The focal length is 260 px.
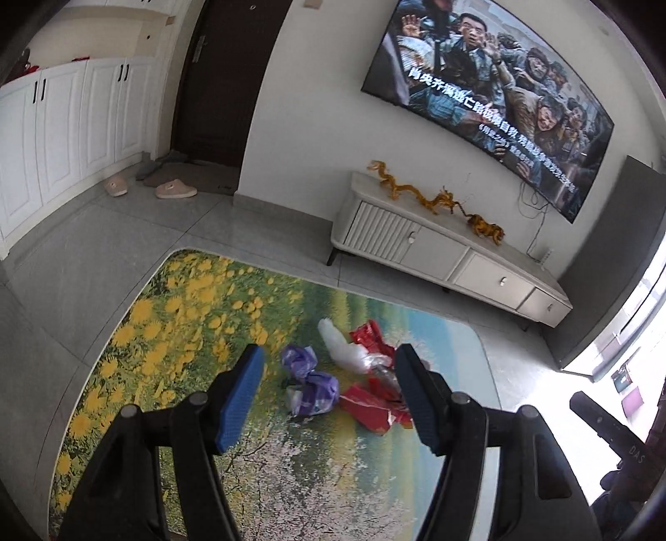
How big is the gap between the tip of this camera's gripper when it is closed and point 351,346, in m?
0.18

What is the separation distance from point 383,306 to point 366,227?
73.7cm

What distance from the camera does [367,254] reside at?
118.4 cm

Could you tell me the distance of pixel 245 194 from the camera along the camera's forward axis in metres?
1.37

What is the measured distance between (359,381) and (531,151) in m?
1.45

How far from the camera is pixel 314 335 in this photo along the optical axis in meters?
0.34

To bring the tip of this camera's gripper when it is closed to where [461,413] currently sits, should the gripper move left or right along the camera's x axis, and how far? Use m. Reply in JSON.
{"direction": "right", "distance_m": 0.043}

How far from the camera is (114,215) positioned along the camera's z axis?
1007mm

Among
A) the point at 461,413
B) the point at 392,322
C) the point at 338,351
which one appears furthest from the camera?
the point at 392,322

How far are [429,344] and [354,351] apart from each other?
165 mm

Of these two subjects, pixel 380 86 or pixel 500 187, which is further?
pixel 500 187

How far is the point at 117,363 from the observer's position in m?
0.20

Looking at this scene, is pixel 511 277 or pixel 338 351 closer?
pixel 338 351

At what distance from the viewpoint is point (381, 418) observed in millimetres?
229

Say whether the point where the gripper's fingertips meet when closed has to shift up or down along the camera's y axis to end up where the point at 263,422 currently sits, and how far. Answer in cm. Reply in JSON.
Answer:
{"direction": "down", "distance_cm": 11.2}

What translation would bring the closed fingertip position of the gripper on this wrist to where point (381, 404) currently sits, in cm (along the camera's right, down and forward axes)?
(5.4, 9.4, 10.8)

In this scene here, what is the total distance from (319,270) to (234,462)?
3.428 ft

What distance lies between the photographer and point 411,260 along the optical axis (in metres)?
1.18

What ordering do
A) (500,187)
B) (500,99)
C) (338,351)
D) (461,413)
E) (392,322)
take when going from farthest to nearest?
(500,187)
(500,99)
(392,322)
(338,351)
(461,413)

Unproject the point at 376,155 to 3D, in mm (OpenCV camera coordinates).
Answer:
(229, -611, 1137)

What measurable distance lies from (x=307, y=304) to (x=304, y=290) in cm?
2.7

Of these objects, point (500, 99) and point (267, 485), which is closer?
point (267, 485)

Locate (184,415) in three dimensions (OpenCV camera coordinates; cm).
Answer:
(-4.7, 4.3, 6.4)

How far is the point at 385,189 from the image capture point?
3.741 feet

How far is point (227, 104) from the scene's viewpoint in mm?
1486

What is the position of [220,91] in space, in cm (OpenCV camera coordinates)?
(-82.4, -143.3, 141.6)

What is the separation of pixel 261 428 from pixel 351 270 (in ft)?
3.60
